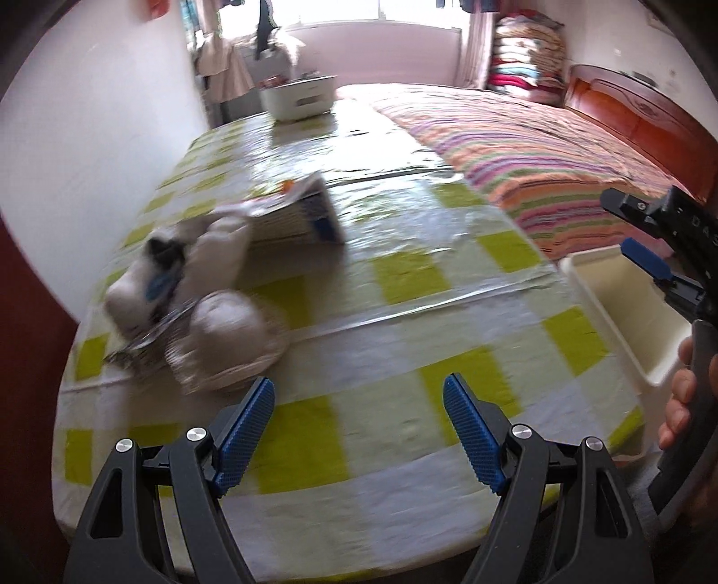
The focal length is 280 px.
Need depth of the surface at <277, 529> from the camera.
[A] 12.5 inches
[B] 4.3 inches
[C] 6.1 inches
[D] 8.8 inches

[B] 4.3 inches

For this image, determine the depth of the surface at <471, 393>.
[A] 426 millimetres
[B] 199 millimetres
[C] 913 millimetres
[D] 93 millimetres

[D] 93 millimetres

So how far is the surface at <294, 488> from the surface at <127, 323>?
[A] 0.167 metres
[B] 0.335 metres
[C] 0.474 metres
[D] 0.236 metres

[A] 0.167 metres

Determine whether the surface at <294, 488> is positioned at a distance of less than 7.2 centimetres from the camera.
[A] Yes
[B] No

[B] No

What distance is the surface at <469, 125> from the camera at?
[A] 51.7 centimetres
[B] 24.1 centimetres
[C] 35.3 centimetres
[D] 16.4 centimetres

[A] 51.7 centimetres

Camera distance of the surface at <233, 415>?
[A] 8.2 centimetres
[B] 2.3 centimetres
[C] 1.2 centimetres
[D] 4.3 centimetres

[A] 8.2 centimetres

